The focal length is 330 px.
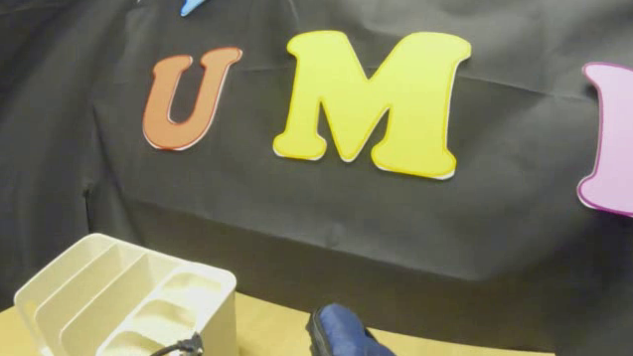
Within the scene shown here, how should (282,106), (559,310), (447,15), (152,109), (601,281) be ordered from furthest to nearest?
1. (152,109)
2. (282,106)
3. (447,15)
4. (559,310)
5. (601,281)

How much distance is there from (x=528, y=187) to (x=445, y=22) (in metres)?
0.387

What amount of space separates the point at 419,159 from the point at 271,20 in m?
0.515

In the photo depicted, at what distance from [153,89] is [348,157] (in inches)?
25.07

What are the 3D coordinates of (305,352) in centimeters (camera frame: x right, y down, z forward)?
(-3.1, 35.5, 49.9)

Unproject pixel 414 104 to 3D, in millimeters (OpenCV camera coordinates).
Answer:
(169, -154, 538)

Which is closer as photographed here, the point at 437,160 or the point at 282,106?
the point at 437,160

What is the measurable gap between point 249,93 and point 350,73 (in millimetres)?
235

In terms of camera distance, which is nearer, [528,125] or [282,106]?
[528,125]

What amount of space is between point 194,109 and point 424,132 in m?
0.552

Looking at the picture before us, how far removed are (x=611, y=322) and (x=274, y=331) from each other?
0.697 metres

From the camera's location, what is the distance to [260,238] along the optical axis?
66.8cm

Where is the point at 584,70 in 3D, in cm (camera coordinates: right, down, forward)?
(45.1, -25.5, 38.4)

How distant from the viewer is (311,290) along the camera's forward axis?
24.93 inches

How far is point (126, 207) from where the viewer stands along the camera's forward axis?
2.855ft

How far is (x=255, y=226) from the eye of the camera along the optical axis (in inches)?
26.46

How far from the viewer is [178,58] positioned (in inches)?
30.51

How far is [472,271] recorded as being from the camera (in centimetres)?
48.6

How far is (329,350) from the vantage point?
0.110 metres

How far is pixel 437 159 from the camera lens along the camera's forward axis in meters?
0.520

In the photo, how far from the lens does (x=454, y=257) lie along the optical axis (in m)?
0.501

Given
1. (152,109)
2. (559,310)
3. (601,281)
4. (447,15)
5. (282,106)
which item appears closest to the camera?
(601,281)
